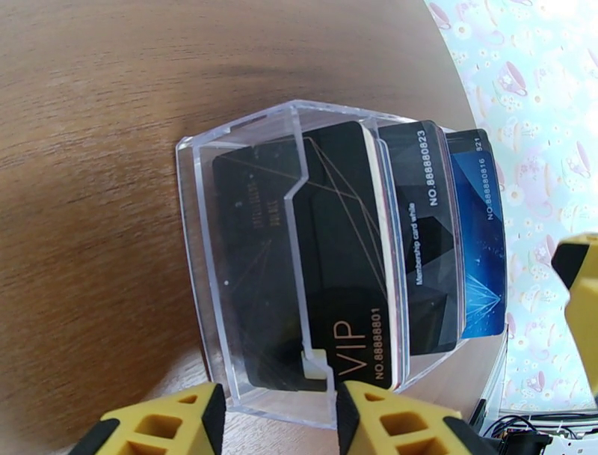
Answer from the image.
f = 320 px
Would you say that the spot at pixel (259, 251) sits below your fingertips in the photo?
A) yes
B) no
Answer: B
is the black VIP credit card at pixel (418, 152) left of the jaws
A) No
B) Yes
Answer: A
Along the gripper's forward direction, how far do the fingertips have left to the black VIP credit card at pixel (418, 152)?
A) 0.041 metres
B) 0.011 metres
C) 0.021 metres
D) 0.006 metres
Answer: A
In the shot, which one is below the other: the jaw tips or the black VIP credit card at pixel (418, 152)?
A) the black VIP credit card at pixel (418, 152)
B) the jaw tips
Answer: B
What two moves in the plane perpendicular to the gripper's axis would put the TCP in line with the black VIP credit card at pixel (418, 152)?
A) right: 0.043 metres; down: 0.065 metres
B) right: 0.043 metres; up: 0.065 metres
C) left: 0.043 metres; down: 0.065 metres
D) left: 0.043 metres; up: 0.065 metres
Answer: B
